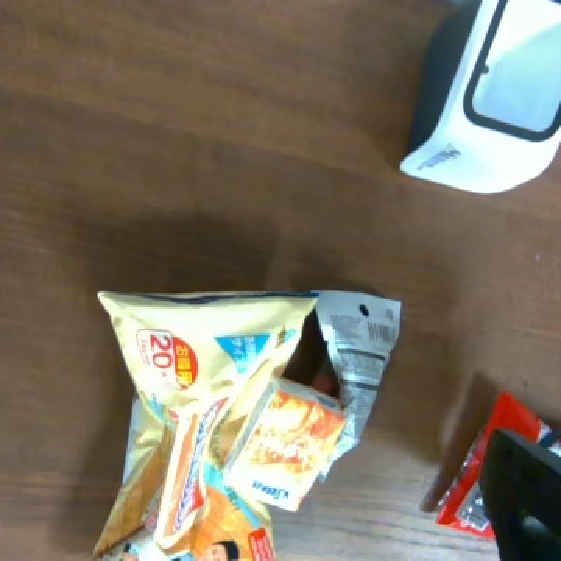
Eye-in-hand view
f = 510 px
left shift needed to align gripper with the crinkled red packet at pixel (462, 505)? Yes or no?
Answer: No
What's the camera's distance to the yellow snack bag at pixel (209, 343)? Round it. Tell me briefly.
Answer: It's about 29 cm away.
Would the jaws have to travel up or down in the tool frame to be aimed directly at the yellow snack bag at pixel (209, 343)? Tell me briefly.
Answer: The gripper should go down.
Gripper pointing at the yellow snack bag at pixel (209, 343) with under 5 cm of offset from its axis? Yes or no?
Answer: No
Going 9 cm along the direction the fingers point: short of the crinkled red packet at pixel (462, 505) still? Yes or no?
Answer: Yes
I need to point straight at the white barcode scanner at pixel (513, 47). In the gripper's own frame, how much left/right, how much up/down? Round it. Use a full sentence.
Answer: It's 17 cm to the right and 7 cm up in the gripper's frame.
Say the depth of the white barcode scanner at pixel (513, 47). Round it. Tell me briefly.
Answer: 31 cm.
